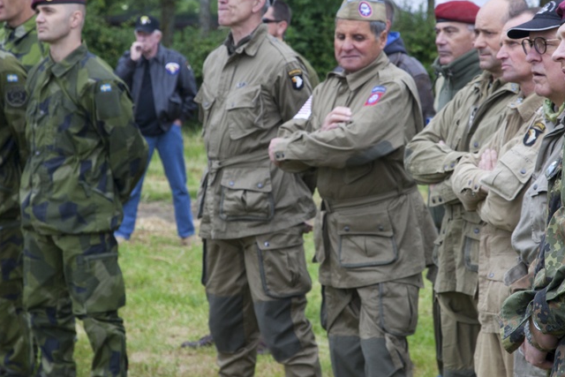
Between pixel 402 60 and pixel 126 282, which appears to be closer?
pixel 402 60

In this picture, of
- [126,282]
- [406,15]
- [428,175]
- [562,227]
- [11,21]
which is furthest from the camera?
[406,15]

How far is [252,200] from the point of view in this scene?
4853 mm

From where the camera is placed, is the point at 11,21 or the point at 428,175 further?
the point at 11,21

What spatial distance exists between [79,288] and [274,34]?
2.77 meters

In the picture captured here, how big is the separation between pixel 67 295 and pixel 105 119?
107cm

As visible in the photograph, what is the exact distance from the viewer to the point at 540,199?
315 cm

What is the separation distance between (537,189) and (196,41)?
55.9 feet

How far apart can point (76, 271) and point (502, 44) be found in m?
2.55

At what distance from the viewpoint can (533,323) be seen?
2.61 metres

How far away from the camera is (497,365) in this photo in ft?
12.2

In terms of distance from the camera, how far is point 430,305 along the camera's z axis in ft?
25.6

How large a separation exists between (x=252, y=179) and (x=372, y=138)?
72cm

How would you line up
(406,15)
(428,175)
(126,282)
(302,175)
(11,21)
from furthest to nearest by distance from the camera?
(406,15) > (126,282) > (11,21) > (302,175) > (428,175)

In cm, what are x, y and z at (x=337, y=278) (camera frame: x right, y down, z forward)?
(26, 43, 469)

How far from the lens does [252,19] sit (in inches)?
202

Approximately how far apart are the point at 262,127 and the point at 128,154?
2.52ft

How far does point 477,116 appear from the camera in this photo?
14.1 feet

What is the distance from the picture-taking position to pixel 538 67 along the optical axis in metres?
3.50

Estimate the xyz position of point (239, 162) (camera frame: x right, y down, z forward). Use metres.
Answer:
(-0.22, -0.13, 4.97)

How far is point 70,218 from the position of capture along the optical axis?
5.12 meters

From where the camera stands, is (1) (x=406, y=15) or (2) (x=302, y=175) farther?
(1) (x=406, y=15)

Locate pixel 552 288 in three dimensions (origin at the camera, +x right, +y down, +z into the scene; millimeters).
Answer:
(701, 259, 2530)
